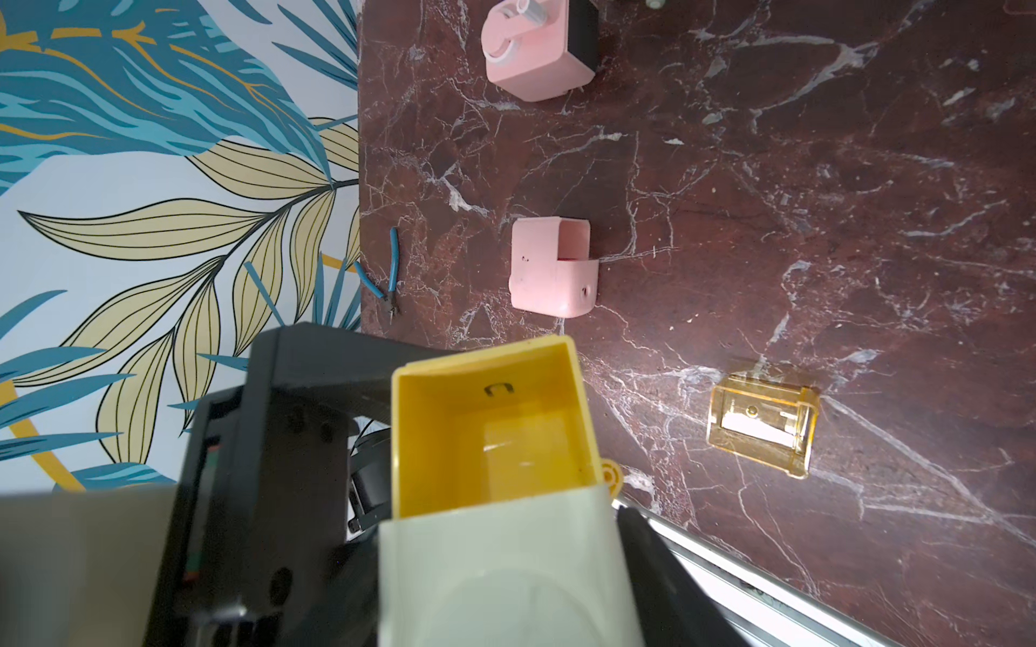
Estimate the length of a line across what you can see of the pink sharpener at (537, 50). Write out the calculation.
True size ≈ 9.0 cm
Endpoints: (483, 50), (597, 50)
Size in pixels = 597 - 483 = 114 px
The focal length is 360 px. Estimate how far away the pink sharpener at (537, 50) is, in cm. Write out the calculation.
Distance from the camera = focal length * true size / size in pixels = 360 * 9.0 / 114 = 28.4 cm
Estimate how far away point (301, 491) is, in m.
0.105
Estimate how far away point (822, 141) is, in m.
0.230
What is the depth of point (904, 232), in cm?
21.3
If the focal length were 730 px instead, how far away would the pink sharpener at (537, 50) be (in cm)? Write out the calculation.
Distance from the camera = focal length * true size / size in pixels = 730 * 9.0 / 114 = 57.6 cm
